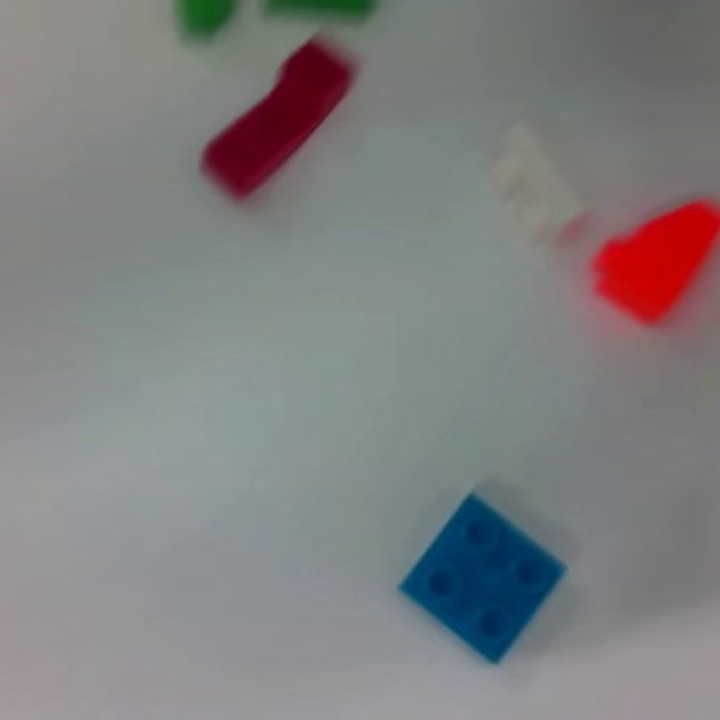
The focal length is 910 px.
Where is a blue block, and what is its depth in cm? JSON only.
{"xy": [483, 578], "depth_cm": 23.4}
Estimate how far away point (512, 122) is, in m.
0.26
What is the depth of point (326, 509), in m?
0.24
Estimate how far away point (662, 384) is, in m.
0.25
